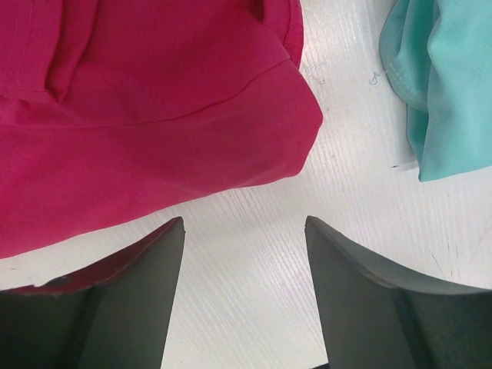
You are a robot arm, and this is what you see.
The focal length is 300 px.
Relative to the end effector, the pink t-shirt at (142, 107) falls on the left.
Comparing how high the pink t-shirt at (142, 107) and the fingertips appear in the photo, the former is higher.
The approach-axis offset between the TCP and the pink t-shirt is 0.065 m.
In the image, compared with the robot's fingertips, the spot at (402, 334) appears lower.
